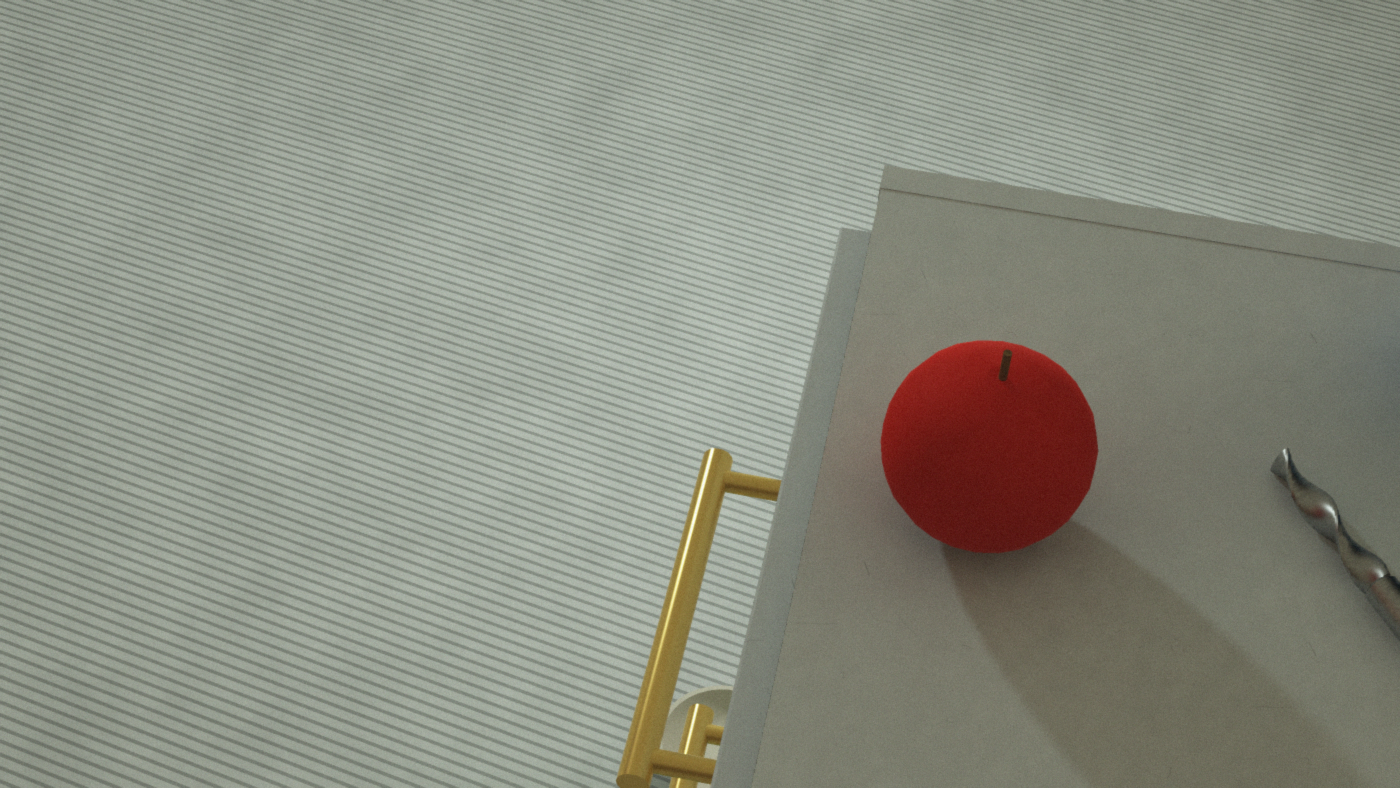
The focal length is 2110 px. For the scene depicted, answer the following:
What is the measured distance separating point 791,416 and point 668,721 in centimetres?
29.8

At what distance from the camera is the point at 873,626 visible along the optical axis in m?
0.605

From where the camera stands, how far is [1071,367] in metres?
0.679

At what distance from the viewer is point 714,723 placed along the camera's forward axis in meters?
1.348

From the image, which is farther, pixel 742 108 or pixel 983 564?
pixel 742 108

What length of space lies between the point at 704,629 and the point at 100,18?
828 mm

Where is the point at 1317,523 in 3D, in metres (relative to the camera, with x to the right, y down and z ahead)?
(0.185, 0.039, 0.632)

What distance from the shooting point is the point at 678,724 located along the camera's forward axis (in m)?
1.337

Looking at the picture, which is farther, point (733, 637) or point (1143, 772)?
point (733, 637)

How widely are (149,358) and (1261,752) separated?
1.132m

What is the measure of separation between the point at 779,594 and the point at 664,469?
873 mm

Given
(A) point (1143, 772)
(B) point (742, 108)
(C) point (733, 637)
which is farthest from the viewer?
(B) point (742, 108)

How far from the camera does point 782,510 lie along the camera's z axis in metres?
0.652

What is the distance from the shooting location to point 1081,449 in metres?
0.595

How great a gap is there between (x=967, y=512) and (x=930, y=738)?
0.208 ft

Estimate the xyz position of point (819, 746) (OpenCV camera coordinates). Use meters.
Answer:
(0.033, 0.096, 0.576)

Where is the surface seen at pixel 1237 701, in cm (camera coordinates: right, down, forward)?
(15.0, 8.6, 59.2)

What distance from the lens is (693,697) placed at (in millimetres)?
1340

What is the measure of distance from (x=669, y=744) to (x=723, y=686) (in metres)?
0.052

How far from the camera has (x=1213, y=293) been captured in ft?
2.312

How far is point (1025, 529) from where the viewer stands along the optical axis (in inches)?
23.46

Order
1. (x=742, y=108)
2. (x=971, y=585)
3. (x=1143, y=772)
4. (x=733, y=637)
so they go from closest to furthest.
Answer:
(x=1143, y=772), (x=971, y=585), (x=733, y=637), (x=742, y=108)
